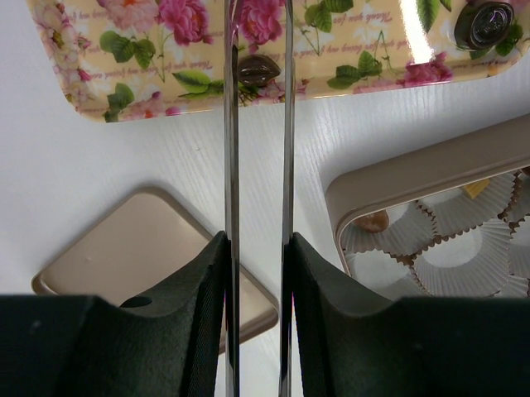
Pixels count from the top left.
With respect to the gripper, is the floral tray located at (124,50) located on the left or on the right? Left.
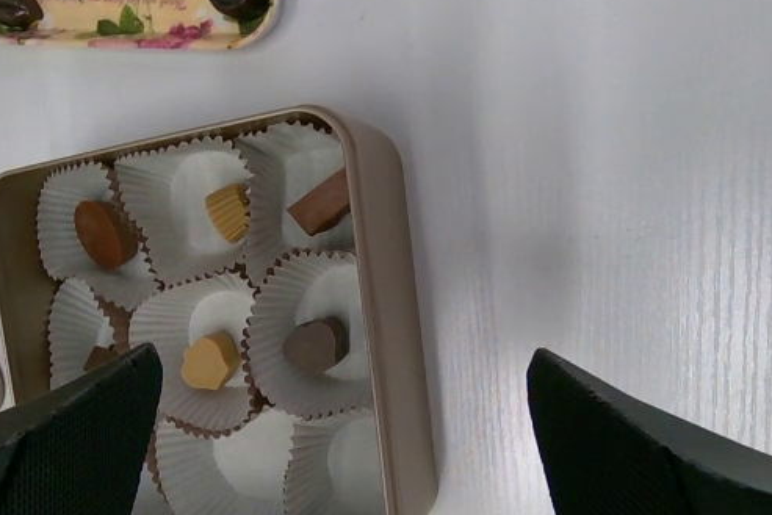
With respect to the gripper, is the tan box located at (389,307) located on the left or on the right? Right.
